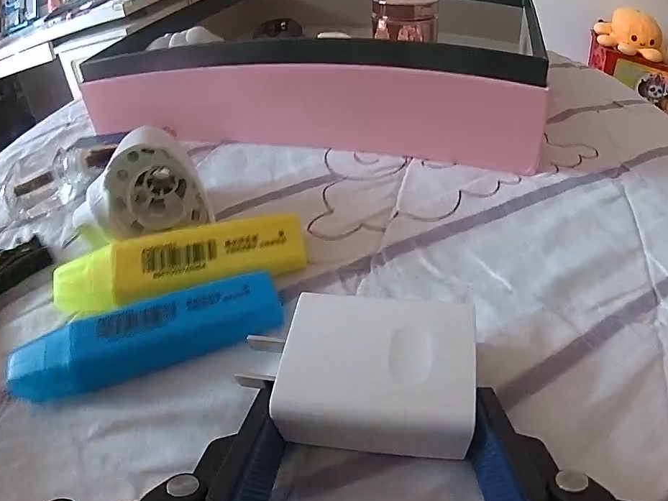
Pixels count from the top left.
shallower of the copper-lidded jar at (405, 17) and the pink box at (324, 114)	The pink box.
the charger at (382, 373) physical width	4.9 centimeters.
